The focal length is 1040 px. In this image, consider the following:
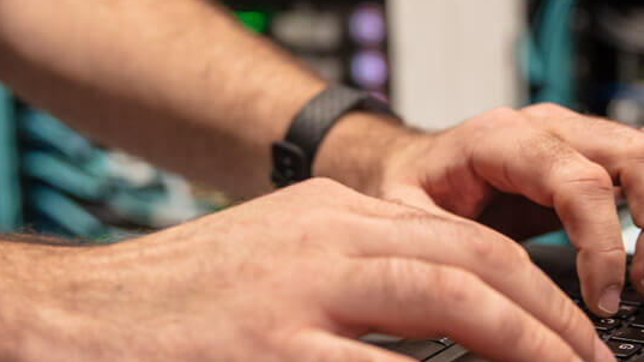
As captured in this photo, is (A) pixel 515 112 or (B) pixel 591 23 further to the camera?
(B) pixel 591 23

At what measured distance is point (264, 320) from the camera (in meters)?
0.42

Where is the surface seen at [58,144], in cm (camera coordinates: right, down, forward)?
(-43, -6, 170)

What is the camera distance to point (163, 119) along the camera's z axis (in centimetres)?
87

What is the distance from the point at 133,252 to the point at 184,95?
0.39m

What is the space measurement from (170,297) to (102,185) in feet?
4.07

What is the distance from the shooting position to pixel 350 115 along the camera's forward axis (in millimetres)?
802

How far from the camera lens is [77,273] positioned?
0.47m

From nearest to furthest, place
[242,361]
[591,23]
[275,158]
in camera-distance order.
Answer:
1. [242,361]
2. [275,158]
3. [591,23]

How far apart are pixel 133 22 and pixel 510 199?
0.39 metres

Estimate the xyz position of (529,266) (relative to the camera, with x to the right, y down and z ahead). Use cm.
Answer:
(9, 4, 45)

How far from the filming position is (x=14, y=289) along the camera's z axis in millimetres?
466

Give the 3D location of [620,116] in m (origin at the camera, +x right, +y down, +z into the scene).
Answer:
(0.36, -0.08, 1.23)

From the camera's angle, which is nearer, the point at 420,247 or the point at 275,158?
the point at 420,247

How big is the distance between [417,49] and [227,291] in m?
0.90

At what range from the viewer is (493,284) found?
445 mm

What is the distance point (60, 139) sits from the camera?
5.53ft

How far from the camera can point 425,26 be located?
4.22 ft

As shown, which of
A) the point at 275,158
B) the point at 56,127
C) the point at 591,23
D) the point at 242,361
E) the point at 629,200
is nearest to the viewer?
the point at 242,361

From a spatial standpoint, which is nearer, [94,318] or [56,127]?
[94,318]

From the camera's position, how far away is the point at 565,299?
445 millimetres

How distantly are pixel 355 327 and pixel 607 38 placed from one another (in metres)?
0.91

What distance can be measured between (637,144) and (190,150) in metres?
0.39
